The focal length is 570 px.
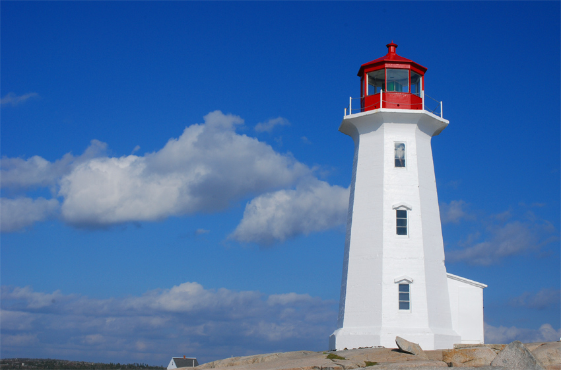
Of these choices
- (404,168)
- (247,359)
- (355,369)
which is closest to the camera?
(355,369)

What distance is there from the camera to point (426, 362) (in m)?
17.3

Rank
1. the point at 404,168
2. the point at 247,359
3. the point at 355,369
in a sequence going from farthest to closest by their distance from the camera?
the point at 404,168 → the point at 247,359 → the point at 355,369

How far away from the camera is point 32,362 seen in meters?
44.2

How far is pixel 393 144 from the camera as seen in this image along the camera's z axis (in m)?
25.5

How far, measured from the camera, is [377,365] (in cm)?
1745

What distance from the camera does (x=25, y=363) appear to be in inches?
1711

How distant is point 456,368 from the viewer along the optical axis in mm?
16219

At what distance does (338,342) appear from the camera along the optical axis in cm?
2395

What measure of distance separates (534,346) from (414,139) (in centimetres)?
979

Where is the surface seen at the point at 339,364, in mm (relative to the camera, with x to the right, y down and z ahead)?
(1839, 5578, 17859)

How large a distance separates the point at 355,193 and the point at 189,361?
17677 millimetres

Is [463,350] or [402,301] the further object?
[402,301]

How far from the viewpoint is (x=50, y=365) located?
1630 inches

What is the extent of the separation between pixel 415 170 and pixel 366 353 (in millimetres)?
8824

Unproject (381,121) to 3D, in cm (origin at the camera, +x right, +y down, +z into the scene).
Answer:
(452, -284, 2559)

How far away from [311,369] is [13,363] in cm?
3378

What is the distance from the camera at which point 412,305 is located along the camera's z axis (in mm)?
23531

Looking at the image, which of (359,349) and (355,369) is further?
(359,349)

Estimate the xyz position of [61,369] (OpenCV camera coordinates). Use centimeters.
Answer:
(-1508, 1268, 3944)

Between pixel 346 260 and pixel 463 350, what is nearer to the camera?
pixel 463 350

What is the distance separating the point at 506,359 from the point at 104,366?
105ft

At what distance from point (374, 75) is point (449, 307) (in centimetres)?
1112
